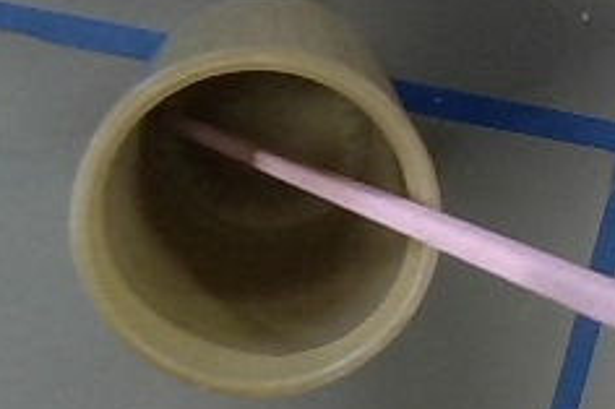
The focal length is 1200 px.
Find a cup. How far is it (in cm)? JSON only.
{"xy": [256, 290], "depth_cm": 33.6}
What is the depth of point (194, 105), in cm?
38.3
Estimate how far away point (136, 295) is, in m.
0.28
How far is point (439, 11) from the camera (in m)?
0.39
